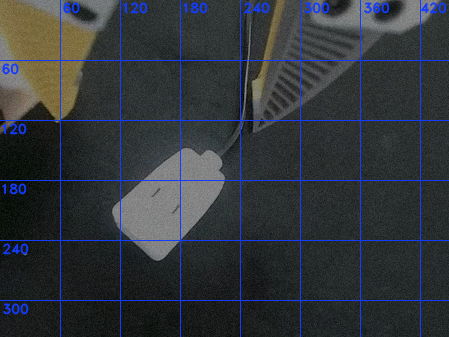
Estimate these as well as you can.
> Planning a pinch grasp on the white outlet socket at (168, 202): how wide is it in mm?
32
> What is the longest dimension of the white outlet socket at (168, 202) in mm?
60
